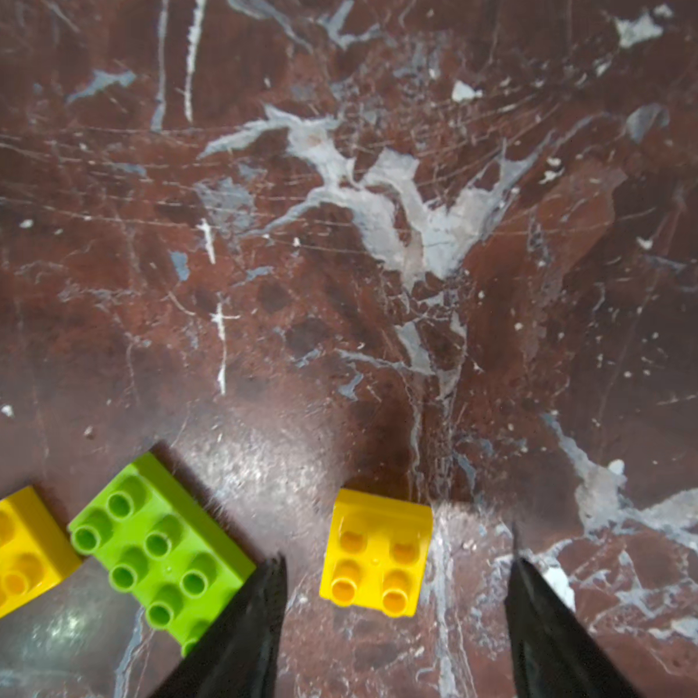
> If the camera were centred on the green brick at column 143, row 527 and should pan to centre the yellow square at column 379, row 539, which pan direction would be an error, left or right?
Left
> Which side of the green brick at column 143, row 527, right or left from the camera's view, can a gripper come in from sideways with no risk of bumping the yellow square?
Left
